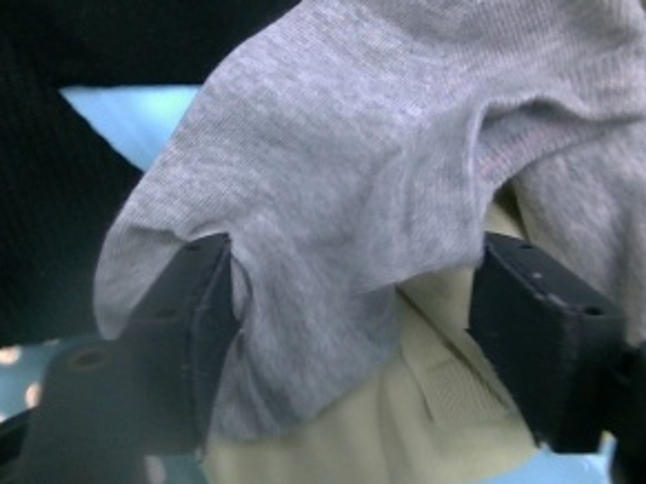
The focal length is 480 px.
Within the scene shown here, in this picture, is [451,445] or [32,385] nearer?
[32,385]

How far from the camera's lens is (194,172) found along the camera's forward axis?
99 mm

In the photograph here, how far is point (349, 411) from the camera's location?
0.427 feet

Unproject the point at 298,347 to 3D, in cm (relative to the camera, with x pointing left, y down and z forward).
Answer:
(0.6, 2.6, 12.1)

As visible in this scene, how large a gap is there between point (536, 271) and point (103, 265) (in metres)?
0.08

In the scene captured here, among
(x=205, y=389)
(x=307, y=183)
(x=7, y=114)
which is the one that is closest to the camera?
(x=205, y=389)

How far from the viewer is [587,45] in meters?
0.10

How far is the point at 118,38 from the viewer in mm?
132

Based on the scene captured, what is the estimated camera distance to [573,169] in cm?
10.9

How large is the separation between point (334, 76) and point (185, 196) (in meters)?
0.05

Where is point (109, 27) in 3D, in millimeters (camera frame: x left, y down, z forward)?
(60, -60, 132)

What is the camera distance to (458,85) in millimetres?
106

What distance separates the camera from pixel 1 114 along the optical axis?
12.0 centimetres

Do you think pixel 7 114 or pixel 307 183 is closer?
pixel 307 183

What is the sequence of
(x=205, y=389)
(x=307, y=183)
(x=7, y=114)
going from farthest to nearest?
1. (x=7, y=114)
2. (x=307, y=183)
3. (x=205, y=389)

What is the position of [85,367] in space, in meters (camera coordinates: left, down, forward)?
(0.032, 0.017, 0.064)

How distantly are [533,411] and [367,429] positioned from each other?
0.06 metres

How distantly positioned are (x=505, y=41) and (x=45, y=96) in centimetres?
11.7

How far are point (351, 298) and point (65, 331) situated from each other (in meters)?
0.07

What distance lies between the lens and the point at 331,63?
11.6cm

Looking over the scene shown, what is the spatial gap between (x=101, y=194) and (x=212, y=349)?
70 mm

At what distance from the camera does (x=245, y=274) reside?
0.336ft

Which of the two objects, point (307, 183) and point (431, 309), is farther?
point (431, 309)
